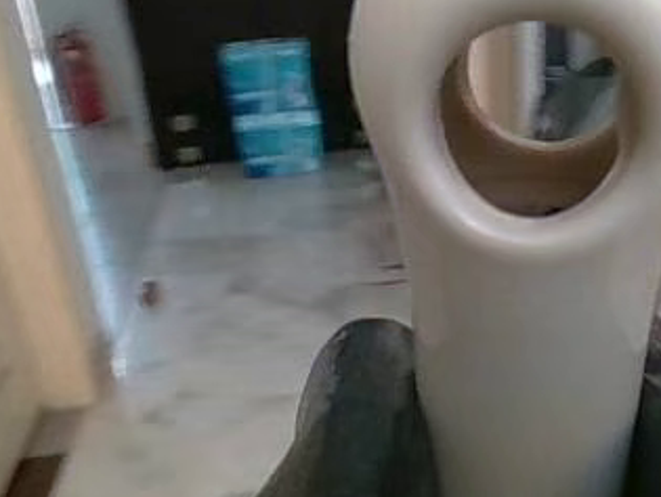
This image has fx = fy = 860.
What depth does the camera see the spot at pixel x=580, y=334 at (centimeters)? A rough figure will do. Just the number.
7
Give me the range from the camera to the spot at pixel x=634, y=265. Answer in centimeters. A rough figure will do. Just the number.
6
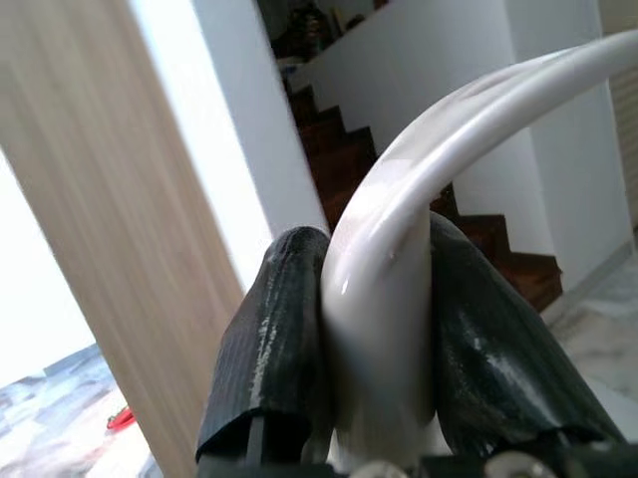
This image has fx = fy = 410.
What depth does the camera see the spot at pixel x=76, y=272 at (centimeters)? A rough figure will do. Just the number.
107
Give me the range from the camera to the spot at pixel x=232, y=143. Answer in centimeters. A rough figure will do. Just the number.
89
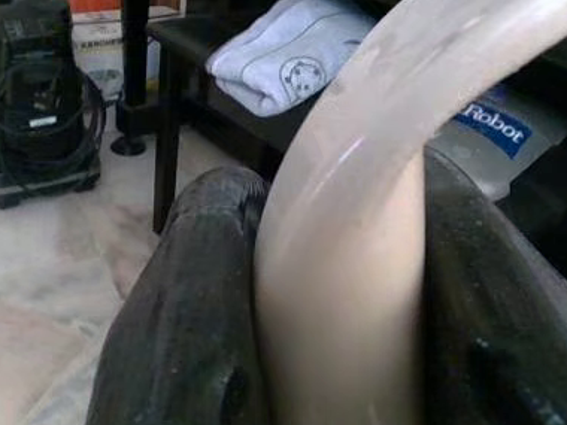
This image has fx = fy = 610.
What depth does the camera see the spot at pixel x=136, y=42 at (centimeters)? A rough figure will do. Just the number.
131
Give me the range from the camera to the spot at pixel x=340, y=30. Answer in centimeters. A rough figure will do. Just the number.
82
